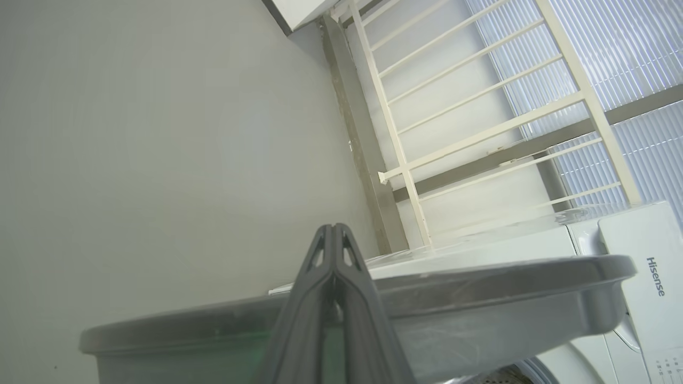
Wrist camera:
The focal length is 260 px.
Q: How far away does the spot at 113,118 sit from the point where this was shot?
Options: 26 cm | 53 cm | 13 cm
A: 53 cm
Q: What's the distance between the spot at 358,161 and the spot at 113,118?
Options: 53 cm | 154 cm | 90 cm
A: 90 cm
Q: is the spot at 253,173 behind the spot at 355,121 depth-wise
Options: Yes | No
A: No
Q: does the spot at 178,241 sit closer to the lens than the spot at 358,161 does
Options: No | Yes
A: Yes
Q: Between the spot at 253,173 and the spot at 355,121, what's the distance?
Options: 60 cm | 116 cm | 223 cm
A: 60 cm
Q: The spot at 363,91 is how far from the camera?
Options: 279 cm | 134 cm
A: 134 cm
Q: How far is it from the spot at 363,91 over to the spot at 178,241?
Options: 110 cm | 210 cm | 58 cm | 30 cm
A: 110 cm
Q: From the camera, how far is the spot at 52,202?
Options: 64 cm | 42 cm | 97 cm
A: 42 cm
